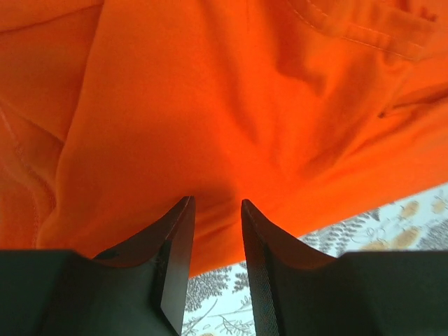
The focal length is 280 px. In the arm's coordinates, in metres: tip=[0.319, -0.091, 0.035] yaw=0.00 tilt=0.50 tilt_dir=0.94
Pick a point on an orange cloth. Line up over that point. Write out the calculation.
Orange cloth: at (304, 108)
Spot straight below the gripper: (211, 195)
Error right in the image ≈ 0.054 m
Error up in the image ≈ 0.046 m
Image right, in the arm's axes = (cos(yaw), sin(yaw)) = (cos(0.00), sin(0.00)) = (1.000, 0.000)
Image up, in the arm's axes = (-sin(yaw), cos(yaw)) = (0.000, 1.000)
Move = error right × image right + error up × image up = 0.054 × (1.000, 0.000) + 0.046 × (0.000, 1.000) = (0.054, 0.046) m
Target = tip + move = (0.319, -0.091) + (0.054, 0.046) = (0.373, -0.045) m
Distance to move = √(0.054² + 0.046²) = 0.071 m
Already lined up (within 0.02 m)? 0.071 ≥ 0.02, so no
